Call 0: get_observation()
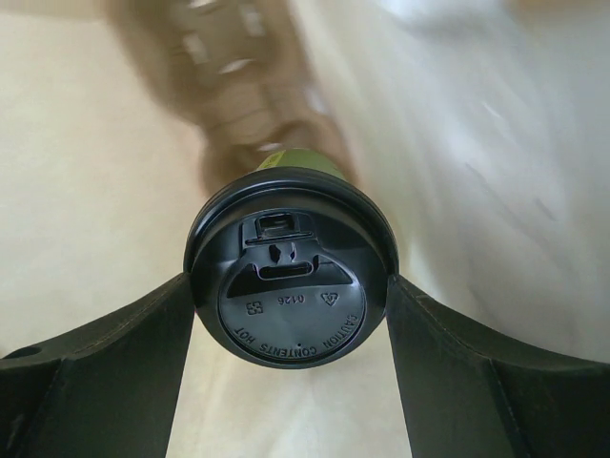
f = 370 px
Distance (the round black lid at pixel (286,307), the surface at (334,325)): 20 millimetres
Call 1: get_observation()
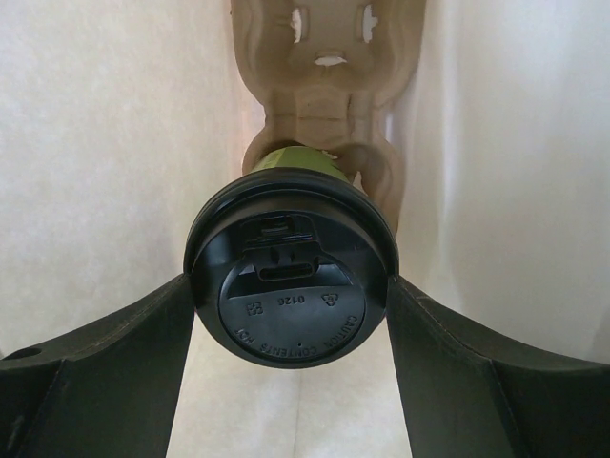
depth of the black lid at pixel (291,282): 134 millimetres
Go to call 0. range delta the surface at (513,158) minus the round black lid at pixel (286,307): 122 millimetres
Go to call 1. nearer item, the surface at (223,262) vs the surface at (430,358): The surface at (430,358)
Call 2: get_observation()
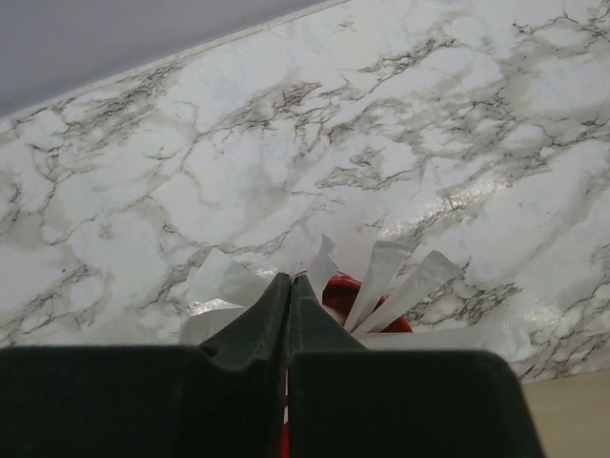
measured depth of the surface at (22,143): 362 millimetres
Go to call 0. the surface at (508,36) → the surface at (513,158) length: 81 millimetres
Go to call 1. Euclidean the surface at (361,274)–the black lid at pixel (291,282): 25 millimetres
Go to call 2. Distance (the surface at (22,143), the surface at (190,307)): 232 millimetres
